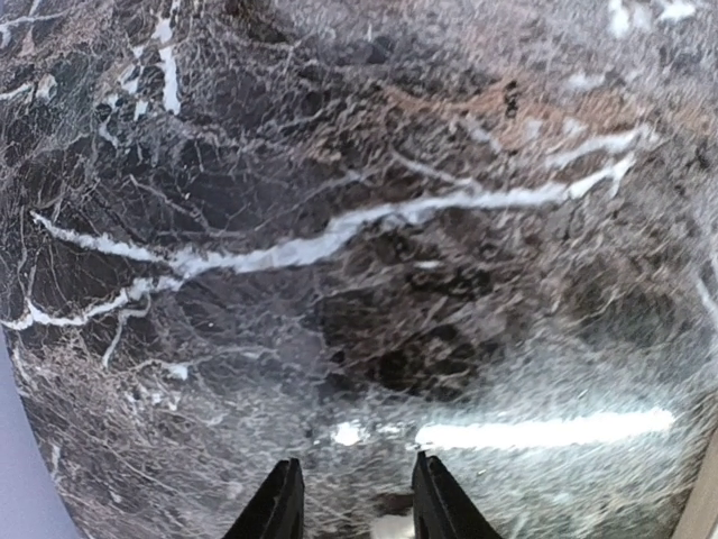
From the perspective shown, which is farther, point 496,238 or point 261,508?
point 496,238

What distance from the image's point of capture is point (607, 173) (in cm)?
9.2

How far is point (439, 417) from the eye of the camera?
4.49 inches

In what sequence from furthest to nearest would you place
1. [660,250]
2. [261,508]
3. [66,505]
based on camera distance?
1. [66,505]
2. [660,250]
3. [261,508]

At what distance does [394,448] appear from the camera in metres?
0.119

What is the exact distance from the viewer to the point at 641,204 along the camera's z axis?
0.092 m

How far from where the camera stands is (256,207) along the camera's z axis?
0.112m

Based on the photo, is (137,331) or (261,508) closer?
(261,508)

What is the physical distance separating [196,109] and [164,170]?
2.3 centimetres

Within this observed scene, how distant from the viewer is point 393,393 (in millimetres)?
115

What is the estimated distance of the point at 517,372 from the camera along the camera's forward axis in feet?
0.352

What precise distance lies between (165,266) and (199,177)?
3.3cm

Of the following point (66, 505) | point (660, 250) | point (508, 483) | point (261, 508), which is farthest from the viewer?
point (66, 505)

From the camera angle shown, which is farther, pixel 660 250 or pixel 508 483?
pixel 508 483

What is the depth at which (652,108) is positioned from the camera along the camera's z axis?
0.280 feet

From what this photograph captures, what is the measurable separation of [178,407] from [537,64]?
0.551 feet

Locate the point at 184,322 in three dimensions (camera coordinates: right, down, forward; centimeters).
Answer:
(-5.7, 1.8, 12.4)

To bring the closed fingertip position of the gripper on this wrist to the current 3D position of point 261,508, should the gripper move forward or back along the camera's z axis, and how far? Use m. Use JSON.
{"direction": "back", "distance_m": 0.026}

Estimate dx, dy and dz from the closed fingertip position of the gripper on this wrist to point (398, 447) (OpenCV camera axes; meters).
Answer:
(0.014, 0.005, 0.026)

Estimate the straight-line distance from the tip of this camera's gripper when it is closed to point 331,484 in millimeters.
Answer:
42

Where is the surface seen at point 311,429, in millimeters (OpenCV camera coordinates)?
(-13, 53, 123)

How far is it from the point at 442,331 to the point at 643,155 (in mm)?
83

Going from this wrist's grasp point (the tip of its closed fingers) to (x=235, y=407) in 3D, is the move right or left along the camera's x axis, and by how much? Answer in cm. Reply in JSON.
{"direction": "left", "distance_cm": 4.3}

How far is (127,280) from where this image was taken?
0.125 metres

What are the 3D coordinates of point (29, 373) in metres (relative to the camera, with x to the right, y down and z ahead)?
(-0.169, 0.054, 0.150)

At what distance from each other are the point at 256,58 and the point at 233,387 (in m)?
0.108

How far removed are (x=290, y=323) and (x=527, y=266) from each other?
0.239 ft
